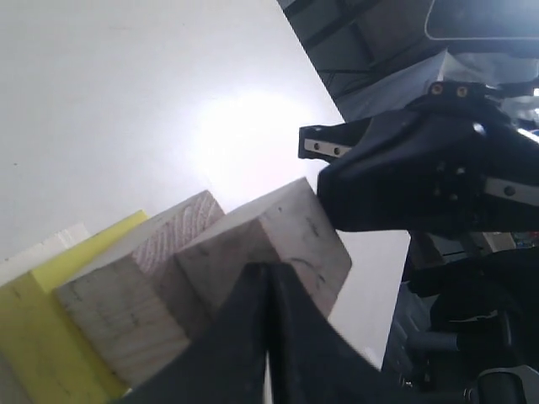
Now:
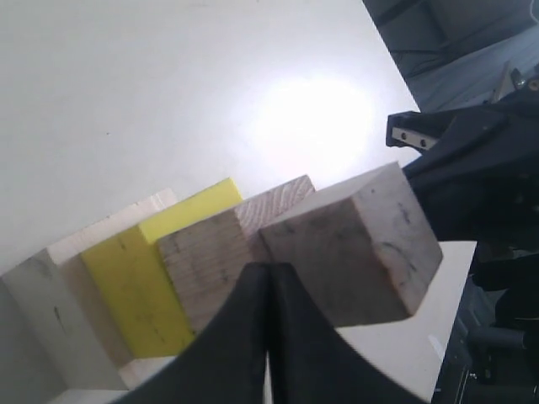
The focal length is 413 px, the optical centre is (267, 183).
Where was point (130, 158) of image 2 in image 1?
[43, 190]
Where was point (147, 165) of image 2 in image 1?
[63, 196]
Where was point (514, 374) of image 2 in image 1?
[451, 375]
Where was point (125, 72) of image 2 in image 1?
[37, 98]
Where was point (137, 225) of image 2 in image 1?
[30, 273]
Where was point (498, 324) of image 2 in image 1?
[433, 328]
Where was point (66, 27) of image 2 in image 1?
out of view
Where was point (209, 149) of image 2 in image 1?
[133, 175]
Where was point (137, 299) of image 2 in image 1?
[37, 351]
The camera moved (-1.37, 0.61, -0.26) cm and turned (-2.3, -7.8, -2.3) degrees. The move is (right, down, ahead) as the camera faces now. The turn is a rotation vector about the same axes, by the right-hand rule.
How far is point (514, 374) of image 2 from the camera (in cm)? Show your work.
In image 1: (451, 375)
Lens distortion: small
With the camera's turn undone = (451, 375) rotated by (2.3, 7.8, 2.3) degrees = (511, 377)
Parallax in x = 511 - 514 = -3 px, too small to triangulate
Depth by eye: about 134.3 cm
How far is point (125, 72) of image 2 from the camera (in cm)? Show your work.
In image 1: (37, 98)
Lens distortion: small
With the camera's turn undone = (37, 98) rotated by (2.3, 7.8, 2.3) degrees = (108, 79)
Parallax in x = 108 - 125 = -17 px
Pixels from centre = 108 - 267 = -159 px
Depth = (focal length * move right - pixels from centre * move ahead) / parallax = (413 * (-1.37) - (-159) * (-0.26)) / (-17) = (-565.81 - 41.34) / (-17) = -607.15 / (-17) = 35.7 cm
